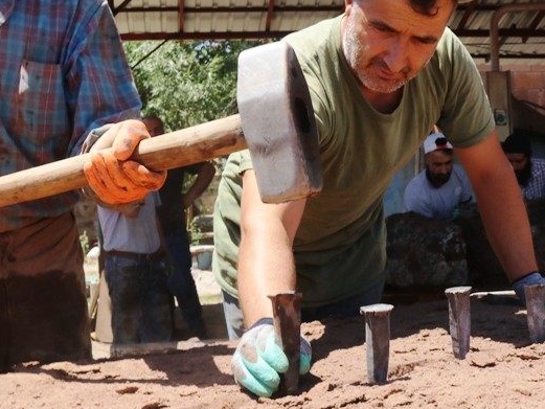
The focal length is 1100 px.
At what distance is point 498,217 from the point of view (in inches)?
121

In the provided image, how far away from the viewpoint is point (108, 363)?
2.62m

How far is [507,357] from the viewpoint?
245 centimetres

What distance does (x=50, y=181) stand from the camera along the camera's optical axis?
2331 mm

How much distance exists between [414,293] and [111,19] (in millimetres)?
3901

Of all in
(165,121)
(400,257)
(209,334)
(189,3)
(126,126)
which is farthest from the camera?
(165,121)

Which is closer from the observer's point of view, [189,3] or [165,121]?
[189,3]

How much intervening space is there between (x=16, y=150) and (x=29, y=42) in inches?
10.2

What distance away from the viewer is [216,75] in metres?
20.6

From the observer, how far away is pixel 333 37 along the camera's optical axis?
2.69 meters

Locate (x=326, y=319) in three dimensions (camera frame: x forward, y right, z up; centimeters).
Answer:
(302, 15, -31)

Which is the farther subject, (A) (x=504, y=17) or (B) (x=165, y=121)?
(B) (x=165, y=121)

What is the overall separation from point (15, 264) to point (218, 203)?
0.70 meters

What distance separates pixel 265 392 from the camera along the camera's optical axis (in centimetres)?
220

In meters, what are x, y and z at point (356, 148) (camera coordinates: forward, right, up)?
(2.75, 0.21, 0.14)

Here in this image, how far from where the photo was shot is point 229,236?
3123mm

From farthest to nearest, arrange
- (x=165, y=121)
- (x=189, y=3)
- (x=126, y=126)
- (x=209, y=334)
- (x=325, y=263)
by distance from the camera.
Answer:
(x=165, y=121)
(x=189, y=3)
(x=209, y=334)
(x=325, y=263)
(x=126, y=126)

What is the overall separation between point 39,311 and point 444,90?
1.18 metres

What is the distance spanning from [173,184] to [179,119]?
12088 mm

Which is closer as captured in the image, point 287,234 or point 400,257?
point 287,234

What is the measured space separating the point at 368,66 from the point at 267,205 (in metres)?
0.41

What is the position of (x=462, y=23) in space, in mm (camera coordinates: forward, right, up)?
(11496, 2008, 1907)

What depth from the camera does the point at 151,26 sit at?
38.3 ft
